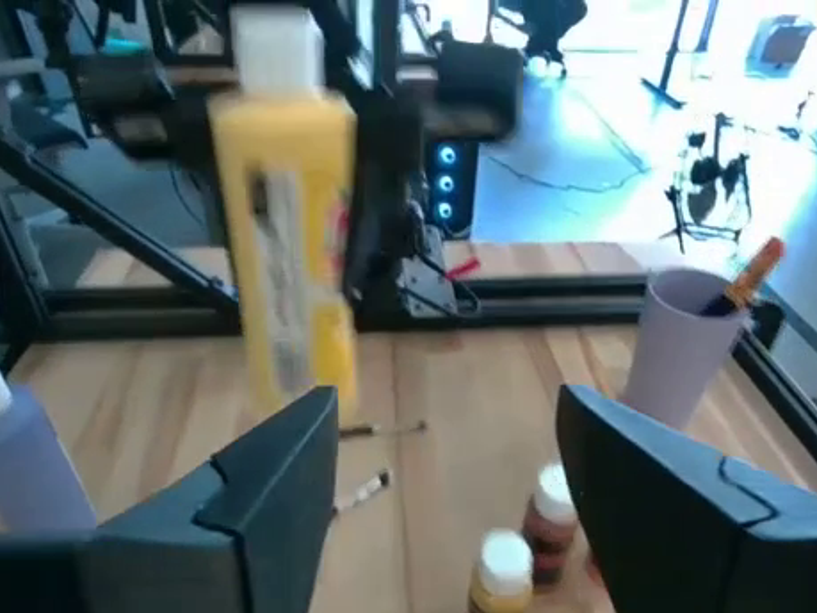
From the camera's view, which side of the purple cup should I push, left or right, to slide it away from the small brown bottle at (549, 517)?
Left
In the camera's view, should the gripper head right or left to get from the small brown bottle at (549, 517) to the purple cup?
Right
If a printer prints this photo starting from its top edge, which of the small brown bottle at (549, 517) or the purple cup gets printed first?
The purple cup
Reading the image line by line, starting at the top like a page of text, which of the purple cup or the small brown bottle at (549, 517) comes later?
The small brown bottle
